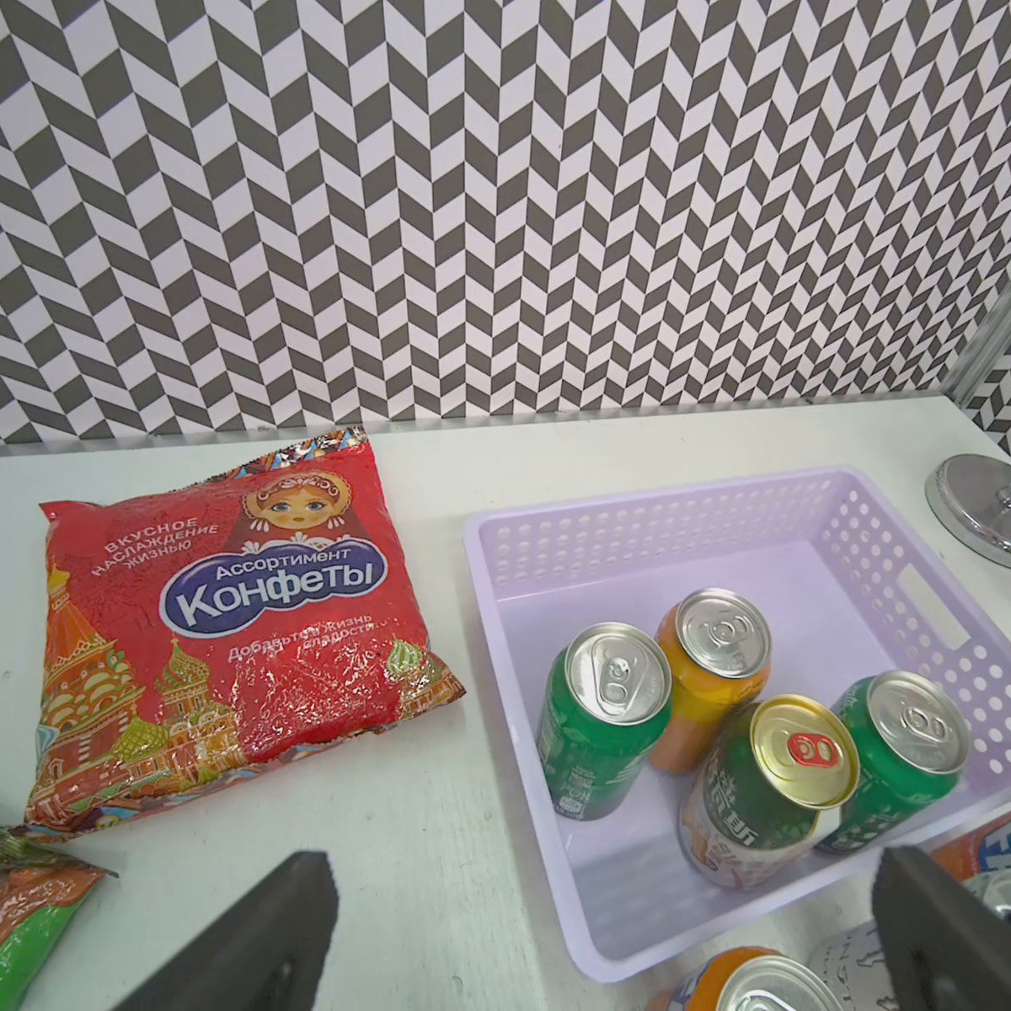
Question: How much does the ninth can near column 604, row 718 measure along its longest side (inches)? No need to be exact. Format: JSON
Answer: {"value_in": 5}

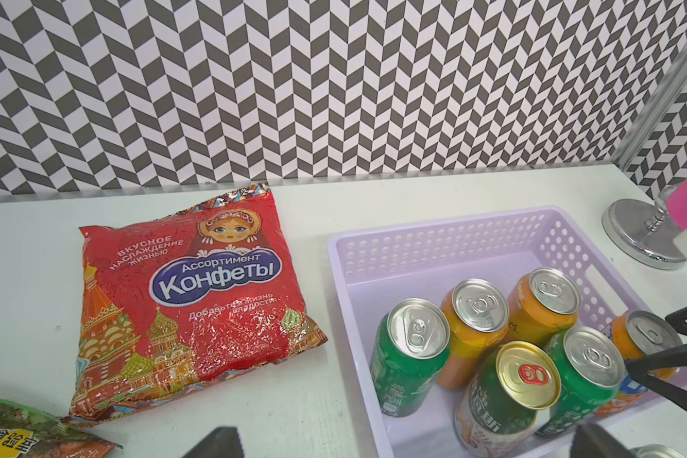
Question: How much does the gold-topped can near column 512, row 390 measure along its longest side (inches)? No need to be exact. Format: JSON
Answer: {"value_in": 4}

